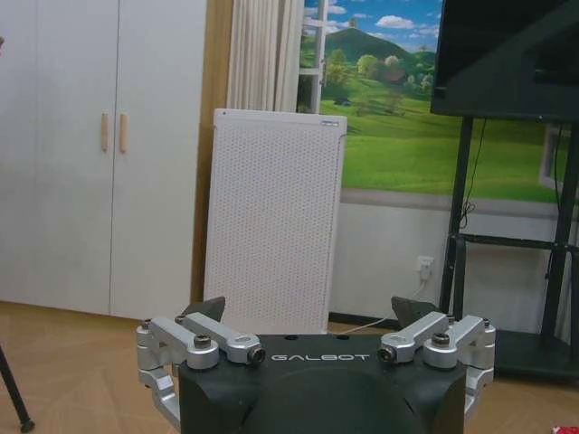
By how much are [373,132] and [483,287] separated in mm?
1019

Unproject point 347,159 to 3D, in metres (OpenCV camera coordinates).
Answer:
(0.306, -0.340, 1.906)

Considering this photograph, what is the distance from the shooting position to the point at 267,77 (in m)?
1.78

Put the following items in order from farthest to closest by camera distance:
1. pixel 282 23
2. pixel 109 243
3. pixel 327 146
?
pixel 282 23 → pixel 109 243 → pixel 327 146

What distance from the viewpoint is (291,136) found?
4.729ft

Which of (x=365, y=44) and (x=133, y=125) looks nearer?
(x=133, y=125)

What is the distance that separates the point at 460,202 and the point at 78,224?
180.8 cm

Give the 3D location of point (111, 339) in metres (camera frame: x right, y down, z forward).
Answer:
(-0.799, 0.520, 1.584)

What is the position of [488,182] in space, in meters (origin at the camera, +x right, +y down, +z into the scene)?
(1.033, -0.214, 1.843)

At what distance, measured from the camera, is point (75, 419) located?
1079 millimetres

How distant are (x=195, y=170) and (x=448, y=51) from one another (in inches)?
48.37

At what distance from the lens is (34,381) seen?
1248mm

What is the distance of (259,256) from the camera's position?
4.942 feet

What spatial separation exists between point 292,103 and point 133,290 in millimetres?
1193

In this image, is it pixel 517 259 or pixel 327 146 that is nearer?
pixel 327 146

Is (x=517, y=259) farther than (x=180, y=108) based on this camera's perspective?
Yes

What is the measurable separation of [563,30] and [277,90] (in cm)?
128.0

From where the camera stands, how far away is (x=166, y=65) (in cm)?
149.5

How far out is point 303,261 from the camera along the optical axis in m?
1.49

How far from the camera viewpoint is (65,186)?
160.4cm

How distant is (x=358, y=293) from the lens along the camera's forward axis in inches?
78.84

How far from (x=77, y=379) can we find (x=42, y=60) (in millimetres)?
1349

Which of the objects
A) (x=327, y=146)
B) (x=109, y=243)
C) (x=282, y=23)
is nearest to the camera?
(x=327, y=146)
